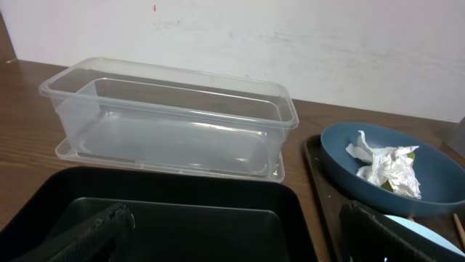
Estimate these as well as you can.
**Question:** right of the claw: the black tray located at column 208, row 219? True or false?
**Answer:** false

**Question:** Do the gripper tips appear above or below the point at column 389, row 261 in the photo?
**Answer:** above

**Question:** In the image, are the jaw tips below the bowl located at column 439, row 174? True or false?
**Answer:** true

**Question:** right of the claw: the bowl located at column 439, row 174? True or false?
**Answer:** true

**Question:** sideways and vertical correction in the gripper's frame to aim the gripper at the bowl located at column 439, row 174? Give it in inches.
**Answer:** right by 12.4 in / down by 5.6 in

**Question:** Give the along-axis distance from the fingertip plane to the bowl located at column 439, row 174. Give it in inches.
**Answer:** 8.7 in

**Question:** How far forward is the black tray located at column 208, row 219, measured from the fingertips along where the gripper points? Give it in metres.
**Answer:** 0.131 m

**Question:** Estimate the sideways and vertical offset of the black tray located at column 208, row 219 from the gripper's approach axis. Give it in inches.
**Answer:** left by 1.1 in / down by 5.5 in

